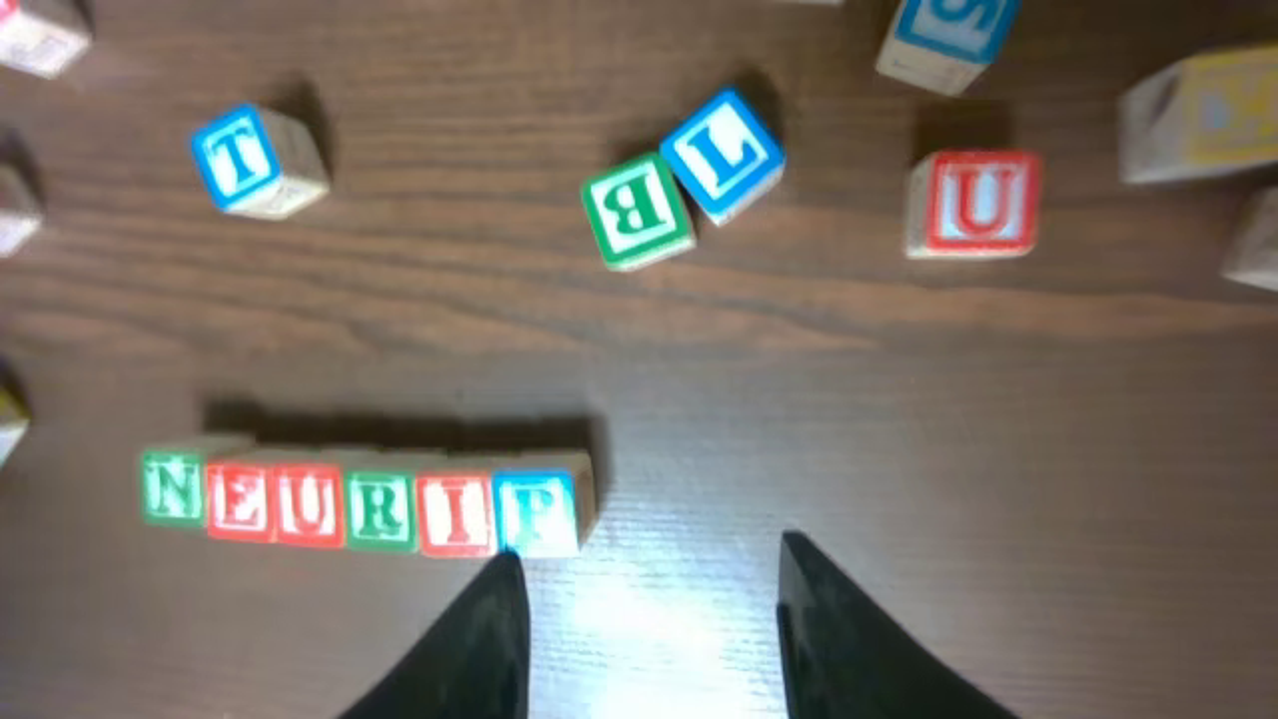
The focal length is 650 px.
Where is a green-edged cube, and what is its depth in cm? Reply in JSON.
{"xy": [641, 222], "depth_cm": 21.4}
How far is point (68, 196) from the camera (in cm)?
28.9
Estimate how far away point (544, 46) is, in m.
0.245
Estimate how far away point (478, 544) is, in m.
0.235
